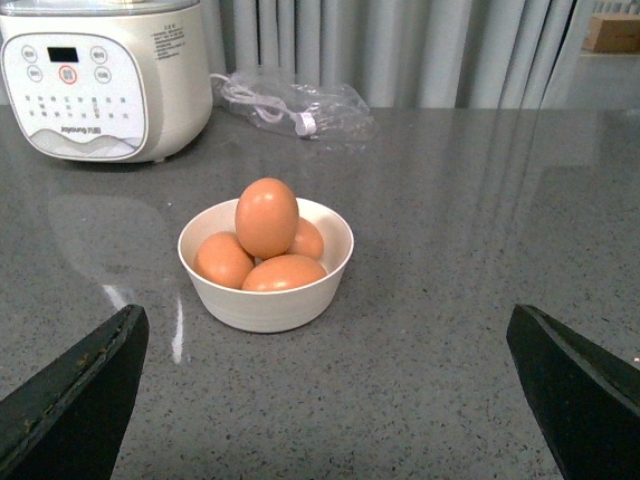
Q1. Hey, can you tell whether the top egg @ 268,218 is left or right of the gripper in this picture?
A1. Left.

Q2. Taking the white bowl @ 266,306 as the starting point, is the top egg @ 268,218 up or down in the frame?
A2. Up.

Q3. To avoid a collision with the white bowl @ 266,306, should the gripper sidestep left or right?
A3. Right.

